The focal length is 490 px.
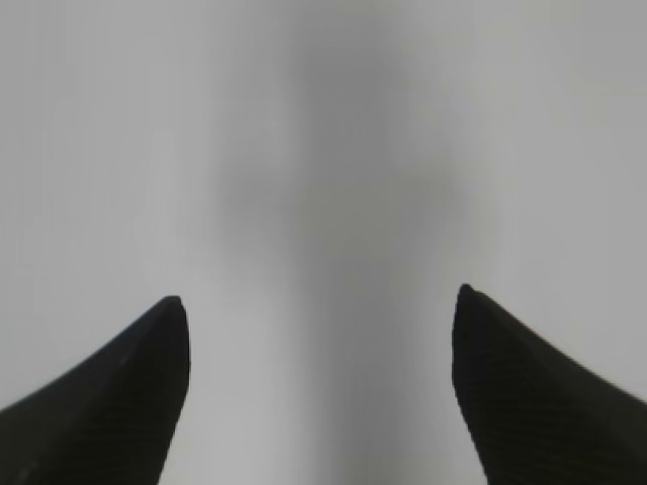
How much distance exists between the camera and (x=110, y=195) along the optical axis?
9.41 inches

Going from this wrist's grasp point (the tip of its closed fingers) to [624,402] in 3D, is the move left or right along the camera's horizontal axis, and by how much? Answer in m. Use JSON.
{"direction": "right", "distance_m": 0.046}

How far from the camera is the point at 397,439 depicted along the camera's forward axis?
0.239m

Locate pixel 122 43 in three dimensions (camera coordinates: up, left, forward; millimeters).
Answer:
(88, 99, 244)

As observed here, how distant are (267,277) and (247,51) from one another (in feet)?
0.370

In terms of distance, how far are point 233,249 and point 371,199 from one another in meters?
0.072

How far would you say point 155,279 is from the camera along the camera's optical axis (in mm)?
238

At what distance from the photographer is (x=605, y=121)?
0.254 metres

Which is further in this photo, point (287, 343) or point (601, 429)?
point (287, 343)

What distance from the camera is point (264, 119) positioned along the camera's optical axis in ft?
0.805

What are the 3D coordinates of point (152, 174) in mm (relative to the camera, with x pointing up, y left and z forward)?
(24, 84, 241)

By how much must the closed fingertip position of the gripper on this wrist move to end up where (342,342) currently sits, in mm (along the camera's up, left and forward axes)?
(-32, -9, 119)

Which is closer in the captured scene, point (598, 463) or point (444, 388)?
point (598, 463)

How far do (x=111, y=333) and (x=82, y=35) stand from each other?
0.145 metres

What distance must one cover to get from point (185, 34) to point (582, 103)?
0.665ft

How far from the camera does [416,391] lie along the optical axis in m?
0.240

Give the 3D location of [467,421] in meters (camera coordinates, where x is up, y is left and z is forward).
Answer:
(-0.045, -0.032, 0.113)

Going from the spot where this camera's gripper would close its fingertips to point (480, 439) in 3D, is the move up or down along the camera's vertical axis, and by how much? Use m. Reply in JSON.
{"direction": "down", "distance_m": 0.020}

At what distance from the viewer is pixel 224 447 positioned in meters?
0.235

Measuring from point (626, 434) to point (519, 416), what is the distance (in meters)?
0.024

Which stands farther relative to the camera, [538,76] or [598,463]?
[538,76]

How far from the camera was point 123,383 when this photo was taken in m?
0.086

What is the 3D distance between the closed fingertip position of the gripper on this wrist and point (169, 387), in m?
0.037

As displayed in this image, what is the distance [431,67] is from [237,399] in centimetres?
18.9

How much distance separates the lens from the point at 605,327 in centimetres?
24.7
